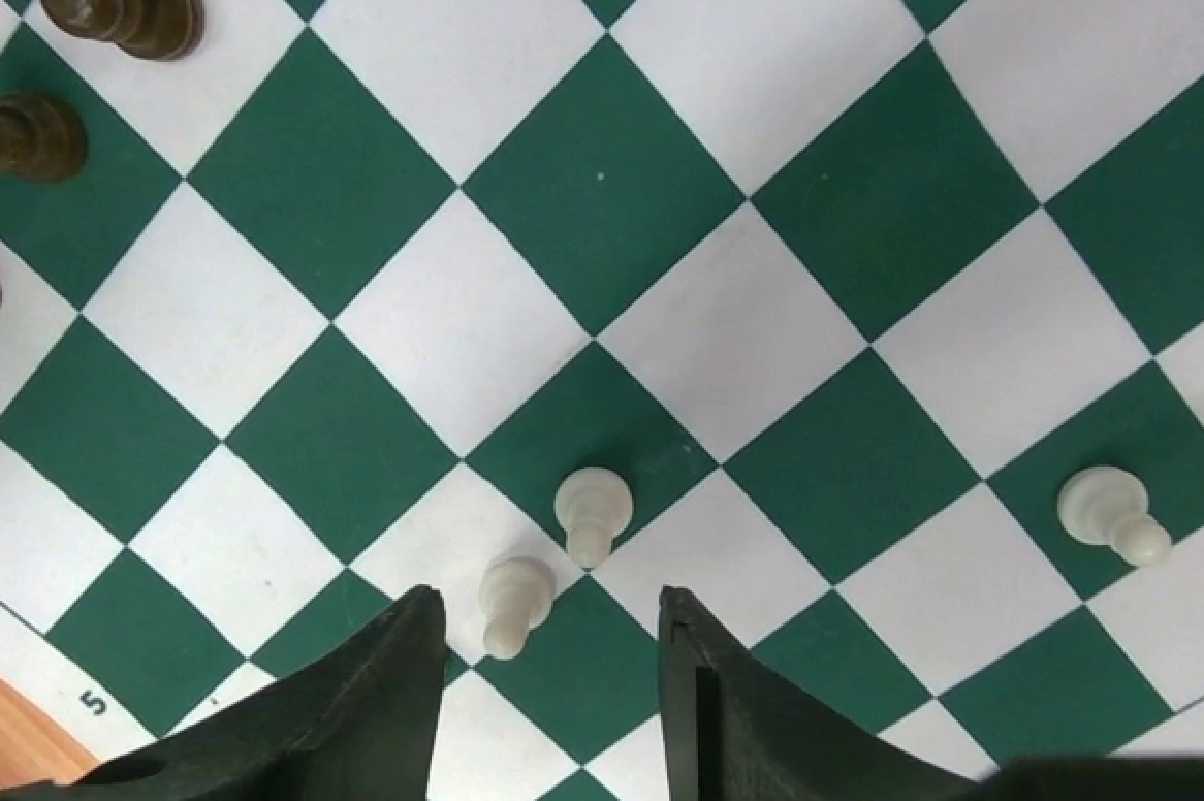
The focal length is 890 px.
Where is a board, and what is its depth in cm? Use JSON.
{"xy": [827, 259], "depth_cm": 16.1}
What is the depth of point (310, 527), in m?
0.192
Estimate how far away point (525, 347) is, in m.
0.172
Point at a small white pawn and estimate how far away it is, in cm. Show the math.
Position in the image: (1105, 504)
Edge pixels: (1062, 488), (1173, 538)
Size in the image = sqrt((1173 - 1062)^2 + (538 - 488)^2) = 122 px
True size: about 2.2 cm
Distance from the camera = focal length * true size / size in the image = 890 * 2.2 / 122 = 16.0 cm
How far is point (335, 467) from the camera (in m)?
0.186
